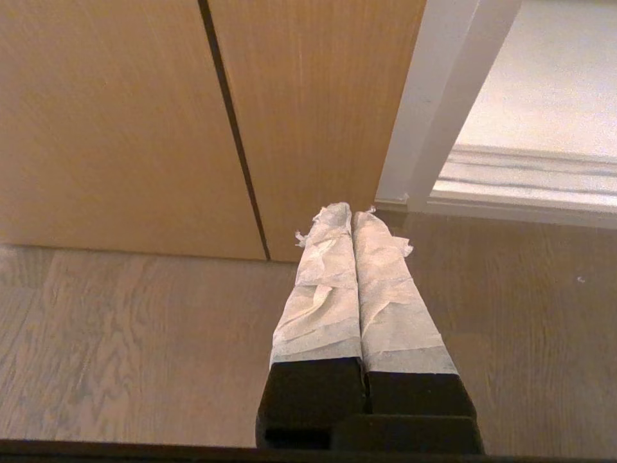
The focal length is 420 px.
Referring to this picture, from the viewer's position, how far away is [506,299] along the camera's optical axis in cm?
72.7

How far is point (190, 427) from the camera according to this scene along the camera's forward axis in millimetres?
643

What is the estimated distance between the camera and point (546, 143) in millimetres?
777

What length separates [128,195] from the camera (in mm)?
560

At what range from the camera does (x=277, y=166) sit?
1.552 ft

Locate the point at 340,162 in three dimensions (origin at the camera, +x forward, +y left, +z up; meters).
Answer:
(0.460, -0.035, 0.076)

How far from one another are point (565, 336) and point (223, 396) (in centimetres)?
57.8

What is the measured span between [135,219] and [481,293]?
0.588 m

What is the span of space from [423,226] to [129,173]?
20.51 inches

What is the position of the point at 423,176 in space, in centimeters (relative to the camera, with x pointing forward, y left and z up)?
(69.2, -19.0, 9.1)

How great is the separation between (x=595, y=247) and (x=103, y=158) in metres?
0.831

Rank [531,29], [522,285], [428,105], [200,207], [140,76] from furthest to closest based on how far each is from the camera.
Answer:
[531,29], [522,285], [200,207], [428,105], [140,76]

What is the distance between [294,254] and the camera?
2.323 feet

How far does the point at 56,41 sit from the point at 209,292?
47.9 centimetres

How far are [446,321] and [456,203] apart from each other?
8.47 inches

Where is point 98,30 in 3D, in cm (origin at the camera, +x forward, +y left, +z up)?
(32.3, 16.3, 15.6)

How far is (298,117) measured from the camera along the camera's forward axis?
1.305 ft

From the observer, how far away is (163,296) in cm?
73.2

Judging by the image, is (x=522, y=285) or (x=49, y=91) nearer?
(x=49, y=91)

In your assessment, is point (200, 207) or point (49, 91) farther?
point (200, 207)

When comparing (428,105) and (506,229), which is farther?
(506,229)

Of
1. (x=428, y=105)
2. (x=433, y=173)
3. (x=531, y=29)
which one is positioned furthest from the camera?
(x=531, y=29)

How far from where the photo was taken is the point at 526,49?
88.1 cm
